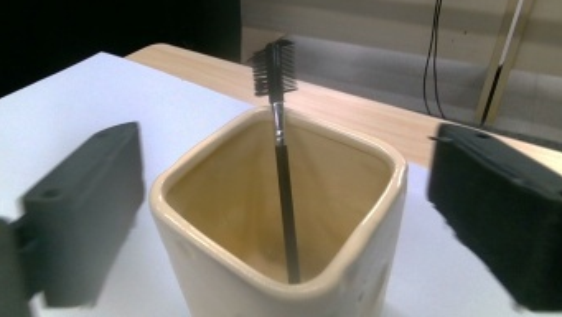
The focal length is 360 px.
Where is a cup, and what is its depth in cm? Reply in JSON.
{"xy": [213, 195], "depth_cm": 17.3}
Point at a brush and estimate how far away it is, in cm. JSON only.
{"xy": [272, 60], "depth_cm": 15.6}
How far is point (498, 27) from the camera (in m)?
1.15
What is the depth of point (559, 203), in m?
0.06
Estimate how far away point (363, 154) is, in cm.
15.3
